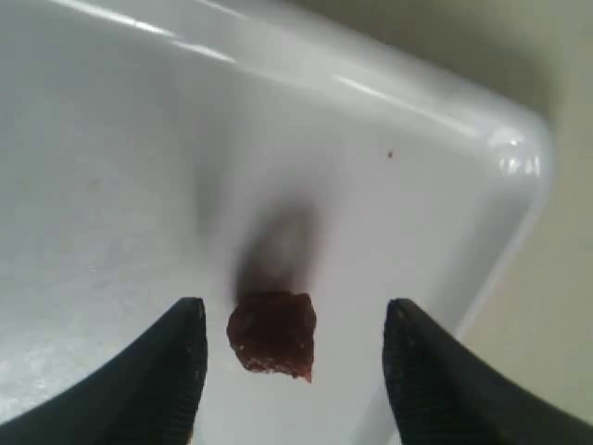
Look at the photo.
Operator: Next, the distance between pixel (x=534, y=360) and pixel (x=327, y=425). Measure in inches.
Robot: Roughly 4.3 inches in a straight line.
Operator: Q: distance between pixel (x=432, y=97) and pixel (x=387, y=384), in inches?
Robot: ~3.0 inches
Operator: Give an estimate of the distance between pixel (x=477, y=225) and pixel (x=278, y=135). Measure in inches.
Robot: I'd say 3.3 inches.
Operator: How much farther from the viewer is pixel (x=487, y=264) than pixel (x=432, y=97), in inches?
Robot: 1.7 inches, approximately.
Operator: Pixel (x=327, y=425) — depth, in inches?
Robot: It's roughly 7.4 inches from the lens.
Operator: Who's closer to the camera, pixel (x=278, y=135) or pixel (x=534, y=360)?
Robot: Going with pixel (x=278, y=135).
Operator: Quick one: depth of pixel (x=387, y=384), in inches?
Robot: 4.6 inches or so.
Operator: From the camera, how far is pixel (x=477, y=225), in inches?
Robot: Maybe 6.4 inches.
